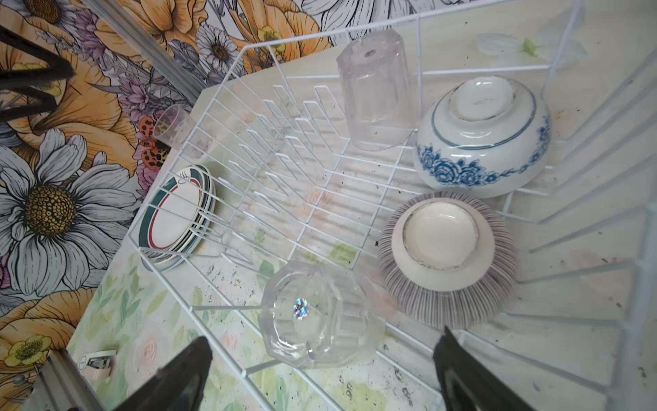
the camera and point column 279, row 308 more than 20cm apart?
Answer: No
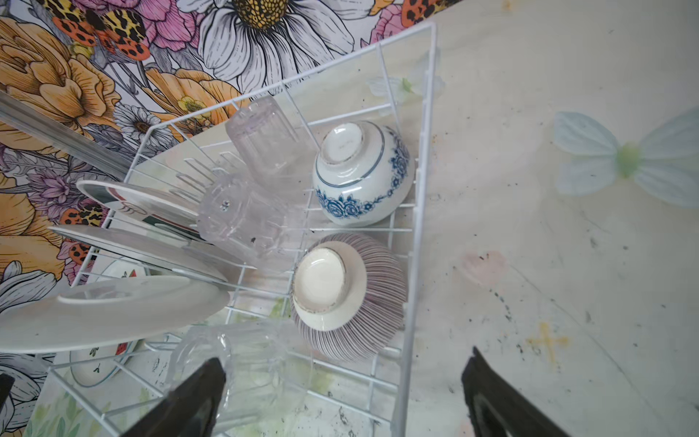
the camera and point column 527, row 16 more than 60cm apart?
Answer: No
